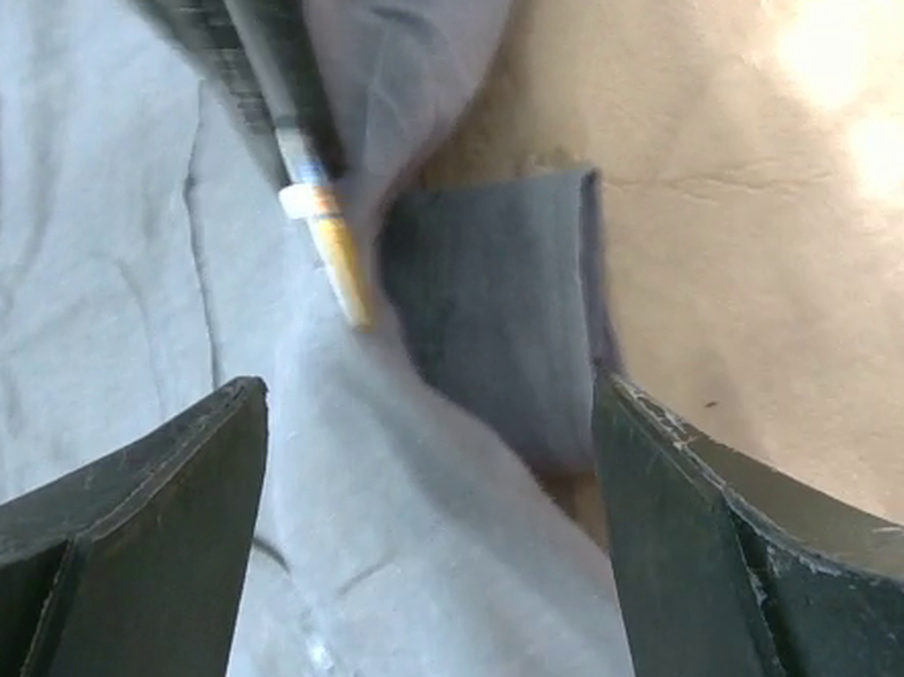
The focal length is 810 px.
- Can you tell me the distance from the gripper's fingers to the grey cloth at pixel (x=428, y=626)?
A: 2.2 inches B: 3.9 inches C: 6.8 inches
- B
